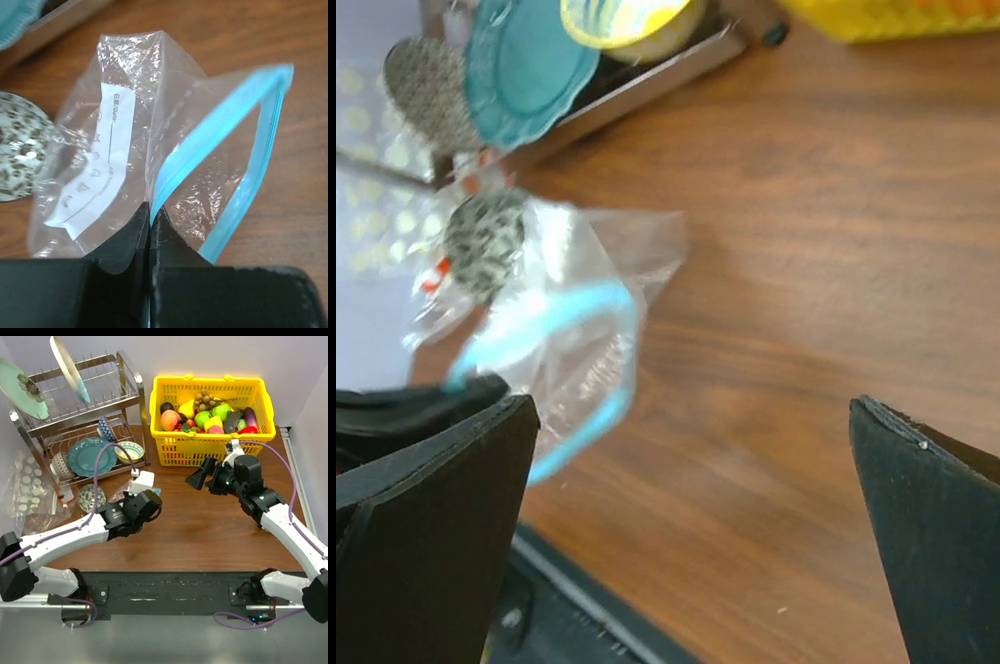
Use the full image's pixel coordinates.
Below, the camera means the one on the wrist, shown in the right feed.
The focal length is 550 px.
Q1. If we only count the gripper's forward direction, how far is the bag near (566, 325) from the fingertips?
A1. 11.4 cm.

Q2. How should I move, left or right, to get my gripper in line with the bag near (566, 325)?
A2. Left.

